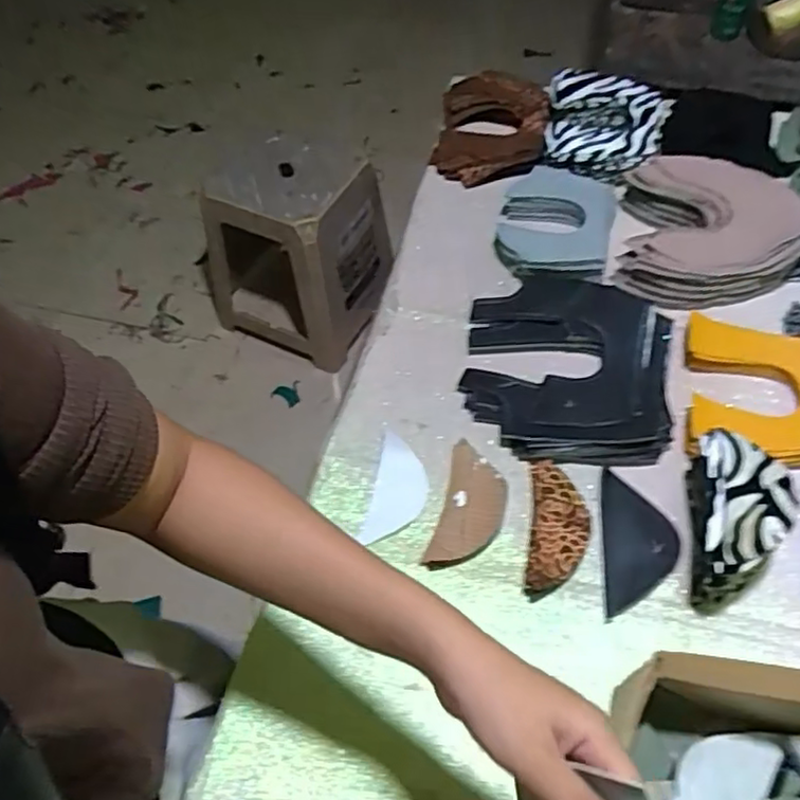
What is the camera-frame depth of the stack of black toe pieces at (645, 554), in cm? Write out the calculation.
Edges: (605, 468), (612, 618)
Real size across the line of sight: about 12.7 cm
Size in the image = sqrt((612 - 605)^2 + (618 - 468)^2) = 150 px
Focal length: about 690 px
Depth = focal length * real size / size in the image = 690 * 12.7 / 150 = 58.4 cm
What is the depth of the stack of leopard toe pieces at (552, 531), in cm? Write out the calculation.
Edges: (549, 461), (541, 598)
Real size across the line of sight: about 11.6 cm
Size in the image = sqrt((549 - 541)^2 + (598 - 461)^2) = 137 px
Depth = focal length * real size / size in the image = 690 * 11.6 / 137 = 58.4 cm
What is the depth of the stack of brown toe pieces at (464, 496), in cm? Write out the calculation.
Edges: (467, 440), (431, 569)
Real size across the line of sight: about 11.5 cm
Size in the image = sqrt((467 - 431)^2 + (569 - 440)^2) = 134 px
Depth = focal length * real size / size in the image = 690 * 11.5 / 134 = 59.2 cm
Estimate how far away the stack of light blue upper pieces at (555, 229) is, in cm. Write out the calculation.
Edges: (497, 222), (613, 222)
Real size across the line of sight: about 13.0 cm
Size in the image = 613 - 497 = 116 px
Depth = focal length * real size / size in the image = 690 * 13.0 / 116 = 77.3 cm
